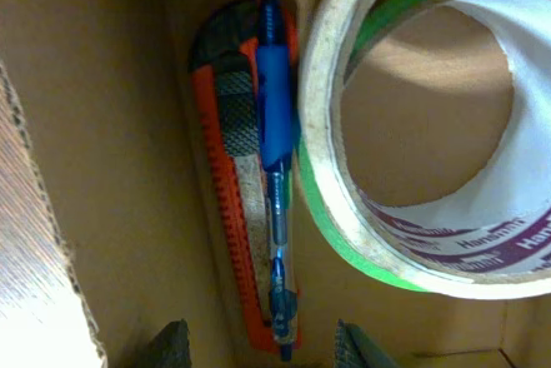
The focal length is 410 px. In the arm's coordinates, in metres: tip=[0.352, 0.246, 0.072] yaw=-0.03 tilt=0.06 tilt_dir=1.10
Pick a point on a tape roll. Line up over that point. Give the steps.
Tape roll: pixel (455, 257)
Where the gripper would land: (260, 222)
Gap right in the picture ~ 0.050 m
Gap up in the picture ~ 0.013 m (measured in the arm's xy plane; from this camera angle, the point appears below the landing spot)
Picture right, in the arm's axes = (cos(yaw), sin(yaw)) = (cos(-0.03), sin(-0.03)) = (1.000, -0.030)
Picture up, in the arm's axes = (-sin(yaw), cos(yaw)) = (0.030, 1.000)
Move = gap right * picture right + gap up * picture up = 0.050 * (1.000, -0.030) + 0.013 * (0.030, 1.000) = (0.050, 0.011) m
Target = tip + move = (0.352, 0.246) + (0.050, 0.011) = (0.402, 0.257) m
Distance to move = sqrt(0.050**2 + 0.011**2) = 0.051 m
Lined up to begin with (within 0.02 m)? 0.051 >= 0.02, so no
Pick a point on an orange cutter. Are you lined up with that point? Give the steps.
Orange cutter: pixel (231, 194)
Where the gripper would land: (260, 222)
Gap right in the picture ~ -0.011 m
Gap up in the picture ~ 0.012 m
Picture right, in the arm's axes = (cos(yaw), sin(yaw)) = (cos(-0.03), sin(-0.03)) = (1.000, -0.030)
Picture up, in the arm's axes = (-sin(yaw), cos(yaw)) = (0.030, 1.000)
Move = gap right * picture right + gap up * picture up = -0.011 * (1.000, -0.030) + 0.012 * (0.030, 1.000) = (-0.011, 0.012) m
Target = tip + move = (0.352, 0.246) + (-0.011, 0.012) = (0.341, 0.258) m
Distance to move = sqrt((-0.011)**2 + 0.012**2) = 0.016 m
Lined up (within 0.02 m)? 0.016 < 0.02, so yes
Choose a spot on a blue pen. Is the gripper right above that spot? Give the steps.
Blue pen: pixel (274, 157)
Where the gripper would land: (260, 222)
Gap right in the picture ~ 0.004 m
Gap up in the picture ~ 0.028 m
Picture right, in the arm's axes = (cos(yaw), sin(yaw)) = (cos(-0.03), sin(-0.03)) = (1.000, -0.030)
Picture up, in the arm's axes = (-sin(yaw), cos(yaw)) = (0.030, 1.000)
Move = gap right * picture right + gap up * picture up = 0.004 * (1.000, -0.030) + 0.028 * (0.030, 1.000) = (0.005, 0.028) m
Target = tip + move = (0.352, 0.246) + (0.005, 0.028) = (0.357, 0.274) m
Distance to move = sqrt(0.005**2 + 0.028**2) = 0.028 m
Lined up (within 0.02 m)? 0.028 >= 0.02, so no
